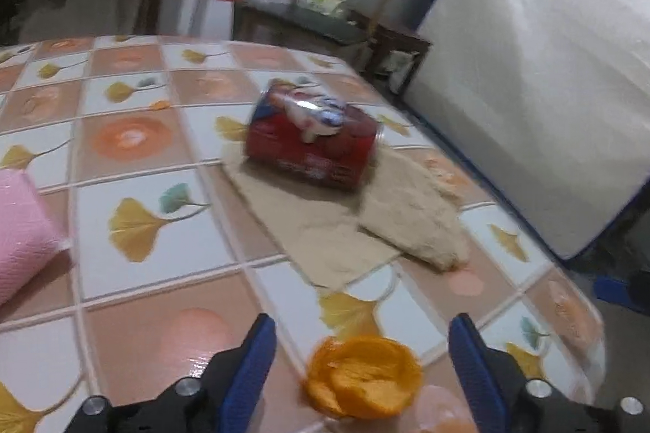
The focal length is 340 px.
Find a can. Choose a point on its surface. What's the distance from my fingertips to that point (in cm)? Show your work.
Where the fingertips would meet: pixel (358, 327), depth ~ 13.1 cm
Can: pixel (314, 143), depth ~ 23.1 cm
Ahead = object depth - fingertip depth = 23.1 - 13.1 = 10.0 cm
Right of the fingertips ~ -3.1 cm
Down from the fingertips ~ -10.1 cm
Total distance = sqrt(ahead**2 + right**2 + down**2) = sqrt(10.0**2 + (-3.1)**2 + (-10.1)**2) = 14.5 cm
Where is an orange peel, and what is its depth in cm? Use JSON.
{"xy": [364, 378], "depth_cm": 15.0}
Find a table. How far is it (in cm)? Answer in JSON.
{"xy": [137, 254], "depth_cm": 16.8}
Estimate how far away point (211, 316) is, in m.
0.164
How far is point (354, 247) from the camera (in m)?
0.239
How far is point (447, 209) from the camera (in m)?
0.264
